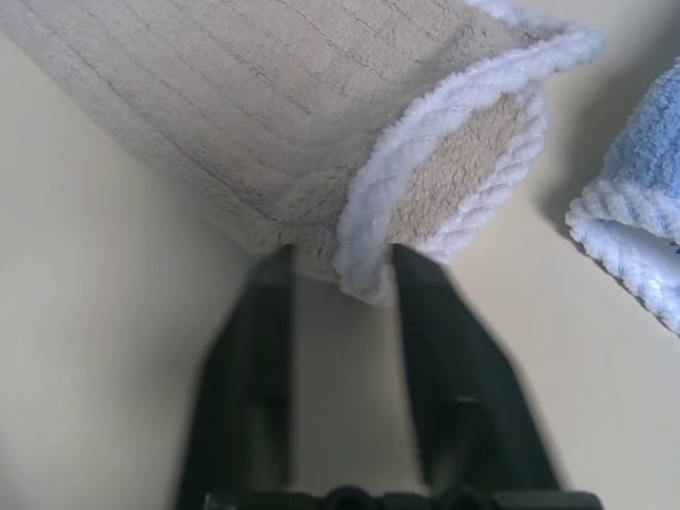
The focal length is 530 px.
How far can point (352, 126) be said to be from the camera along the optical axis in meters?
0.17

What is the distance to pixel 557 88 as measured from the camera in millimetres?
185

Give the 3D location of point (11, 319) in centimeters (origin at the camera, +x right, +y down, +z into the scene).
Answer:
(-10.9, 2.1, 16.8)

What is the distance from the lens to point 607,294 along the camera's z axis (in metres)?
0.17

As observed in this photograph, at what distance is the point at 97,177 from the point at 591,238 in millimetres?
166

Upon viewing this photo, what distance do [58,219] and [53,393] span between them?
59 mm

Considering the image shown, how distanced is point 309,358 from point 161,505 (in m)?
0.06

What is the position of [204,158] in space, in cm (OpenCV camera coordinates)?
(-4.6, -3.3, 17.7)

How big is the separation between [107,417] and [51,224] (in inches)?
2.72

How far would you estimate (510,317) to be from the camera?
16.4 centimetres

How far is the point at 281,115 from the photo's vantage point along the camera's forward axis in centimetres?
17.5

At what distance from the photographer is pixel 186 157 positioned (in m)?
0.18

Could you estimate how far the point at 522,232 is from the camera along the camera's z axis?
17.2 centimetres

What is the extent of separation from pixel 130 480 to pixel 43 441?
0.099 ft

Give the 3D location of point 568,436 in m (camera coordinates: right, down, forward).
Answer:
(0.064, 0.051, 0.157)

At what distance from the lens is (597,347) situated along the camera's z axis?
0.537ft

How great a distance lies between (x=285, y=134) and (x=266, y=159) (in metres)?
0.01

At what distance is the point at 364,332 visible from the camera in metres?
0.17
